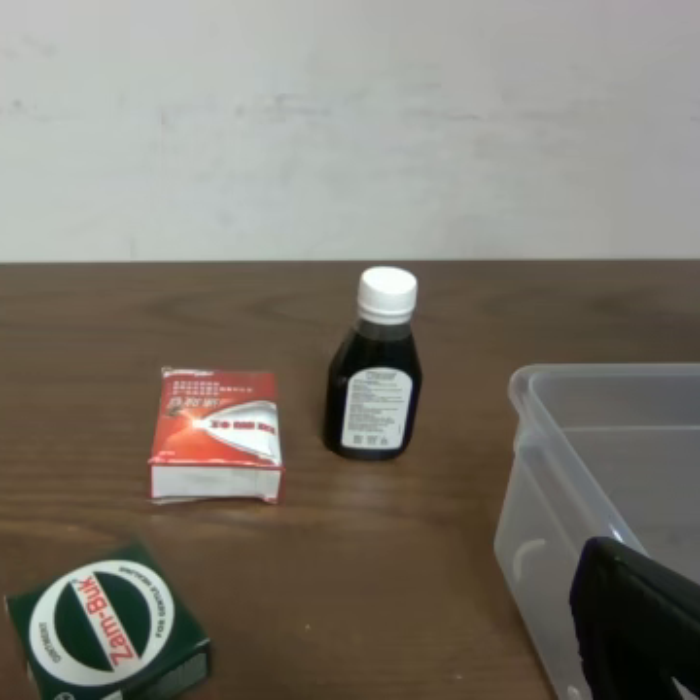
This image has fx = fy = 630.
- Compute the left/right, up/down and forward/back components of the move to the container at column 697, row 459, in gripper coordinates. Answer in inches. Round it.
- Using the gripper's own axes, the move from the fingertips to the container at column 697, row 459 is 8 inches to the right, 4 inches down and 7 inches forward.
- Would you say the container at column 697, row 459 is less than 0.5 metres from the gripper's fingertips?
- yes
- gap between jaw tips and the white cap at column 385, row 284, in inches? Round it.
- About 10 inches from the white cap at column 385, row 284.
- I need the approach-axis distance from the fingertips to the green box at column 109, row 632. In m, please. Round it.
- 0.10 metres forward.
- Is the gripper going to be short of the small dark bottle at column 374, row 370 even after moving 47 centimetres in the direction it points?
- no
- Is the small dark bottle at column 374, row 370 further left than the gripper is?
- no
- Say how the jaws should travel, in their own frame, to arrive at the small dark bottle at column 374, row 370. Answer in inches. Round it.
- Move 2 inches to the right, 3 inches down and 9 inches forward.
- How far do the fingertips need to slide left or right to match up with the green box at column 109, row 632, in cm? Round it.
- Looks like 6 centimetres to the left.
